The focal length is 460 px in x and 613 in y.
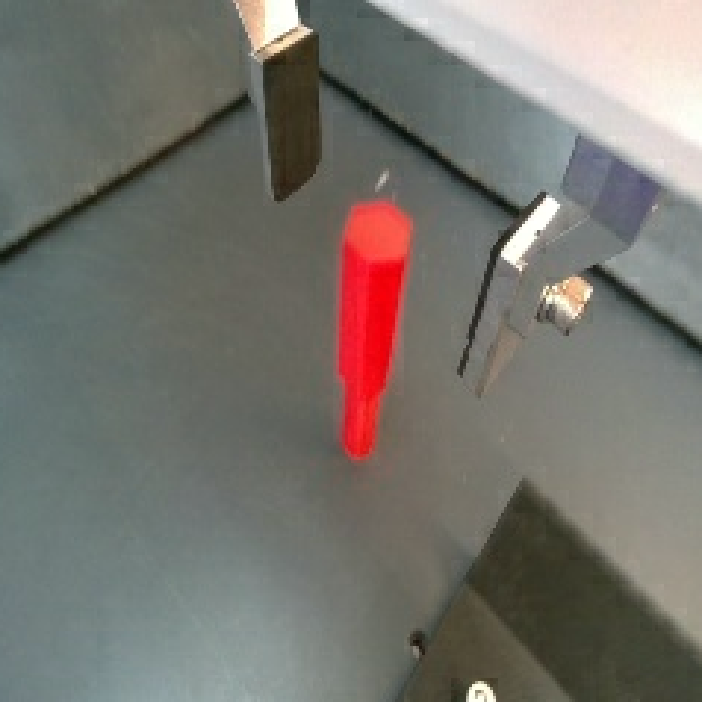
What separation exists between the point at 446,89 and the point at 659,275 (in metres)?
0.16

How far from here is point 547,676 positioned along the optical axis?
17.5cm

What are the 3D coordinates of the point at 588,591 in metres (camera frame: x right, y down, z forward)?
(0.087, 0.066, 0.168)

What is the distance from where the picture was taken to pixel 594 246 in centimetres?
9.6

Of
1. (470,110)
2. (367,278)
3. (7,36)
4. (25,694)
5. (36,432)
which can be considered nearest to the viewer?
(367,278)

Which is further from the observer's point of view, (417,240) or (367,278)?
(417,240)

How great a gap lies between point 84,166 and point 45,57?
0.05 meters

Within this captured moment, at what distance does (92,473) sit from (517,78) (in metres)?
0.21

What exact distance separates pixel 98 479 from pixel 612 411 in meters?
0.25

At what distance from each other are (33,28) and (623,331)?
366mm

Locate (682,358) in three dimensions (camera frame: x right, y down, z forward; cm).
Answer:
(18.8, 0.3, 26.1)

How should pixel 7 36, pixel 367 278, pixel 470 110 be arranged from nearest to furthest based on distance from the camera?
pixel 367 278, pixel 7 36, pixel 470 110

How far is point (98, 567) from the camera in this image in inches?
7.46

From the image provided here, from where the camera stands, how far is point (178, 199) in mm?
297

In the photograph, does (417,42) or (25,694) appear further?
(417,42)

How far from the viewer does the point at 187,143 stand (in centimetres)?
32.5

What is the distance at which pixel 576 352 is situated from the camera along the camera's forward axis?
10.16 inches

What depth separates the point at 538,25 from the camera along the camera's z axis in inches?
2.68

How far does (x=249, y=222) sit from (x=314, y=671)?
0.20 meters

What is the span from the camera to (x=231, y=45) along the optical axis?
337 millimetres

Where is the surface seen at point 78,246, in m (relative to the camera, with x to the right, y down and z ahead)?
(-0.163, -0.047, 0.273)

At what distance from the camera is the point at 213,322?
0.25 meters
